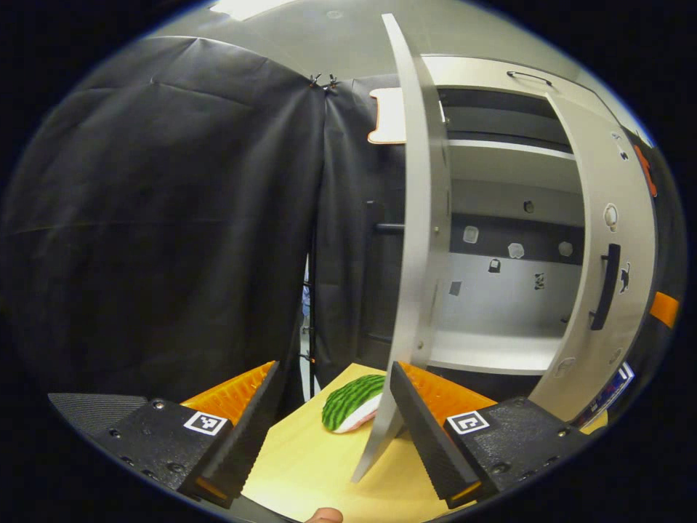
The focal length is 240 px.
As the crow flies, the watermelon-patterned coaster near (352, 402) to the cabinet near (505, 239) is 688 millimetres.
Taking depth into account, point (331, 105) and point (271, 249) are 737 millimetres apart.
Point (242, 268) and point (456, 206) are 617 millimetres apart.
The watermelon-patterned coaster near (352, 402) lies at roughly 578 millimetres from the camera.
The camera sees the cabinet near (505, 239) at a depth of 532 millimetres.
